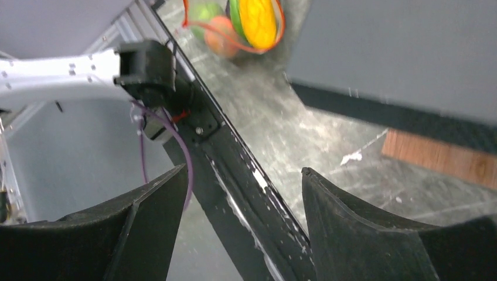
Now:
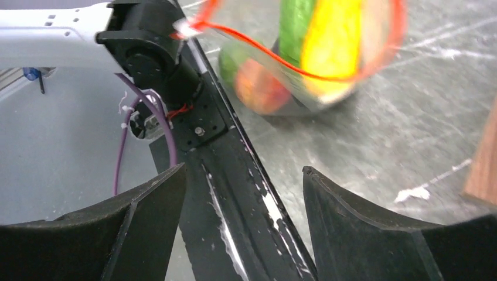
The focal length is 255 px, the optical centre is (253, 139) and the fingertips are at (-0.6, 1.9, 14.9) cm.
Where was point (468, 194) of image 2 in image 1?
[384, 154]
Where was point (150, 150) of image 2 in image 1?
[164, 149]
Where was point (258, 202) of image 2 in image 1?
[250, 177]
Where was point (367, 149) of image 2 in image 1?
[320, 130]
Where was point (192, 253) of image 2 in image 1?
[210, 217]
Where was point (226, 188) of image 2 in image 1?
[226, 169]
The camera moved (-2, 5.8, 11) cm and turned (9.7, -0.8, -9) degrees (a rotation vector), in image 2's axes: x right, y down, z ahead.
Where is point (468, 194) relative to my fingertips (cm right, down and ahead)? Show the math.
In image 1: (384, 154)
Lens distortion: small
With the camera's turn undone = (384, 154) rotated by (-9.7, 0.8, 9) degrees = (385, 220)
Shift in x = 385 - 468 = -83 px
Pixels from centre = 385 - 253 = 132 px
Depth = (focal length × move right - pixels from centre × move ahead) / shift = (255 × (-2) - 132 × 11) / (-83) = (-510 - 1452) / (-83) = -1962 / (-83) = 23.6 cm
Right of the camera ≈ 20.2 cm
Down from the camera ≈ 5.2 cm
Offset = (right, down, depth) - fingertips = (20.2, 5.2, 23.6) - (-0.6, 1.9, 14.9) = (20.8, 3.3, 8.7) cm
Between the fingers? no
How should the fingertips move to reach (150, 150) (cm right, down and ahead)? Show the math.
In image 1: (164, 149)
Lens distortion: small
With the camera's turn undone = (164, 149) rotated by (-9.7, 0.8, 9) degrees = (163, 179)
Shift in y = 179 - 150 = 29 px
Pixels from centre = 179 - 139 = 40 px
Depth = (focal length × move down - pixels from centre × move ahead) / shift = (255 × 5.8 - 40 × 11) / 29 = (1479 - 440) / 29 = 1039 / 29 = 35.8 cm
Right of the camera = (x - centre x) × depth / focal length = (150 - 253) × 35.8 / 255 = -14.5 cm
Down from the camera = (y - centre y) × depth / focal length = (150 - 139) × 35.8 / 255 = 1.5 cm
Offset = (right, down, depth) - fingertips = (-14.5, 1.5, 35.8) - (-0.6, 1.9, 14.9) = (-13.9, -0.4, 20.9) cm
Between the fingers? no
